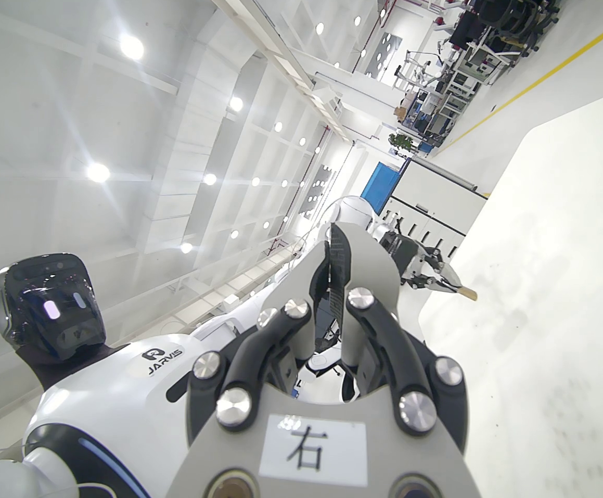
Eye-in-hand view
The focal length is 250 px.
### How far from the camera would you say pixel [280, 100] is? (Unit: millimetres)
Approx. 5025 mm

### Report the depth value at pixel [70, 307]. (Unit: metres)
Approx. 0.492 m

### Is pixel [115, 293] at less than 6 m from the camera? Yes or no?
Yes

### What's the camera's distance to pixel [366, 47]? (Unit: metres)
Approx. 5.810 m

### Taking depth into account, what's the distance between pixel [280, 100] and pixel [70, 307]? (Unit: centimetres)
Approx. 555.6 cm

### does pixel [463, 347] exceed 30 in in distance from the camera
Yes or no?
No

